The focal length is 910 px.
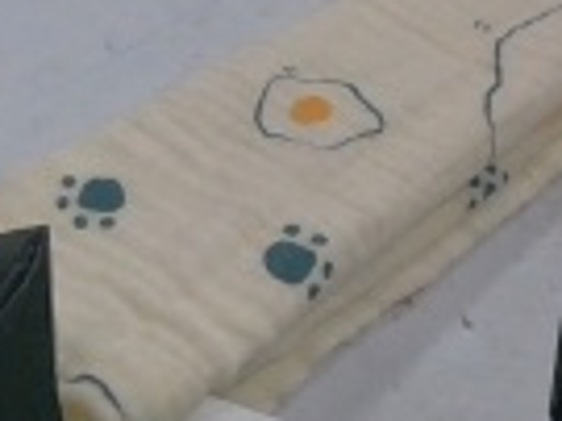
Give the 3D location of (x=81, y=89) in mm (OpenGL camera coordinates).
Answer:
(-54, 32, -242)

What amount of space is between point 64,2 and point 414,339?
145 millimetres

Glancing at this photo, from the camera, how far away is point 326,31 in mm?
236

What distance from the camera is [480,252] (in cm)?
22.3

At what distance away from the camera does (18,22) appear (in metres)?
0.257

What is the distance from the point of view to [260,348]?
0.168 metres

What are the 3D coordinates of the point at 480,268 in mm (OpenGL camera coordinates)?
(47, -14, -220)

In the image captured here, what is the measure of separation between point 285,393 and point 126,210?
0.050 m

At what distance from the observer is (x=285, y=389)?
0.186 metres

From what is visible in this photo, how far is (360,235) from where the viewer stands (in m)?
0.188

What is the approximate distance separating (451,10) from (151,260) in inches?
4.77

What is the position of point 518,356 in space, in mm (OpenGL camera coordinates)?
(52, -33, -204)

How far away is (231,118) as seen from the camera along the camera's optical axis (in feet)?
0.687

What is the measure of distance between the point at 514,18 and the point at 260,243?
11.4 cm

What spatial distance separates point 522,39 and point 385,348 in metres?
0.096

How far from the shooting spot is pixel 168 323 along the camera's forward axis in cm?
16.4

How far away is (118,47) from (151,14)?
0.062 feet

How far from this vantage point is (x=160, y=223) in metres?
0.184
